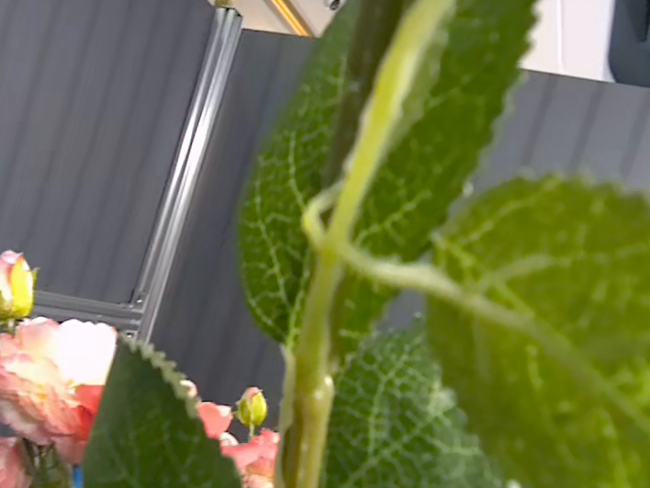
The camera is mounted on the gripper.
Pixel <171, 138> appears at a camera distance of 99.5 cm.
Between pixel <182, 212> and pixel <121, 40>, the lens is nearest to pixel <121, 40>.
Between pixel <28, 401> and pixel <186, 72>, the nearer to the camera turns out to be pixel <28, 401>.
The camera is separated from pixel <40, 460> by 28.3 cm.
